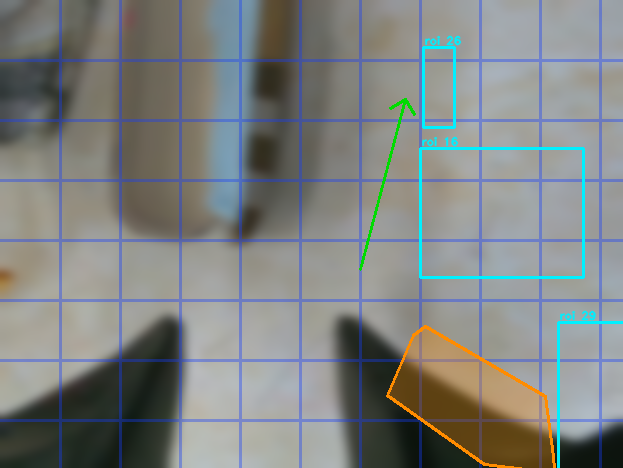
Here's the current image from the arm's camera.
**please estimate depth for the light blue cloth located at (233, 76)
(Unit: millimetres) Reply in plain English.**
281 mm from the camera.

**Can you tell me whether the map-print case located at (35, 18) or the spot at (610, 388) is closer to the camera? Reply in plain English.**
The spot at (610, 388).

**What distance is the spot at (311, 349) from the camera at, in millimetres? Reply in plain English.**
Depth: 290 mm.

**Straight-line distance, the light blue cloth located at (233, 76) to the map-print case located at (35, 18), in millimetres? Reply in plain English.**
I get 133 mm.

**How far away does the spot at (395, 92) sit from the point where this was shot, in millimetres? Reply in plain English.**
Around 283 mm.

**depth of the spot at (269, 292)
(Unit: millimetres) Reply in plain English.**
About 299 mm from the camera.

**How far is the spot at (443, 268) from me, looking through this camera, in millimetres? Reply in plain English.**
Roughly 272 mm from the viewpoint.

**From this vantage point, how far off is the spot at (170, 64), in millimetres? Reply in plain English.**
Roughly 297 mm from the viewpoint.

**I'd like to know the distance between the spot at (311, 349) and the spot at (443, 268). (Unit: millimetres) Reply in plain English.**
~79 mm

